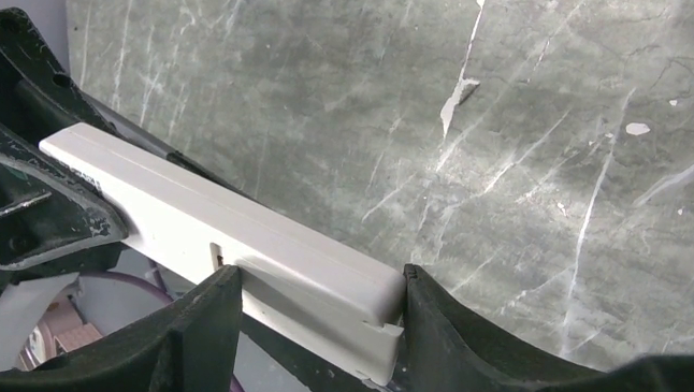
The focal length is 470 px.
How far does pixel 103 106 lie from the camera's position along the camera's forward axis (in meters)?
0.517

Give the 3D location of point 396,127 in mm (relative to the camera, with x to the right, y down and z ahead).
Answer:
(29, -40, 274)

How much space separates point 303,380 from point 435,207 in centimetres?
19.4

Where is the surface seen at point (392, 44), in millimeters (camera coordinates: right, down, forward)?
(26, -85, 265)

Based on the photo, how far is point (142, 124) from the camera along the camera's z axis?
469 millimetres

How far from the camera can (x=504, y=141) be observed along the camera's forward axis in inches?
9.23

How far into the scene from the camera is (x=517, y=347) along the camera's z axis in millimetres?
81

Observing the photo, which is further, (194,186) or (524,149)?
(524,149)

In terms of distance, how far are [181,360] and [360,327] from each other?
51 mm

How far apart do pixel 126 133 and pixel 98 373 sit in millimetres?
478

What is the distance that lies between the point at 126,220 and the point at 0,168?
0.222ft

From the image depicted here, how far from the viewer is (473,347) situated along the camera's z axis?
0.278ft

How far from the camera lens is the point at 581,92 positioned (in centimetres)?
20.8

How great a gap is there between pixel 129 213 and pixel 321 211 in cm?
17.3

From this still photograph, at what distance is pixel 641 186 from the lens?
7.85 inches

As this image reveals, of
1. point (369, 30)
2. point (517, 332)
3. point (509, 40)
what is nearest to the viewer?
point (509, 40)

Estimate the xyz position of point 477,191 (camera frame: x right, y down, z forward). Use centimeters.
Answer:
(6.9, -0.2, 24.9)

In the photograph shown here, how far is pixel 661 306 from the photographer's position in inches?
7.97

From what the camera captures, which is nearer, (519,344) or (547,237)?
(519,344)

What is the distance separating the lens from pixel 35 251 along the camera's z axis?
7.67 inches

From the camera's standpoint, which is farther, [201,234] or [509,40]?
[509,40]

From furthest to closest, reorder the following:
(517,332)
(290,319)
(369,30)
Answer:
1. (369,30)
2. (517,332)
3. (290,319)

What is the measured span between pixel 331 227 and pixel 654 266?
190 mm
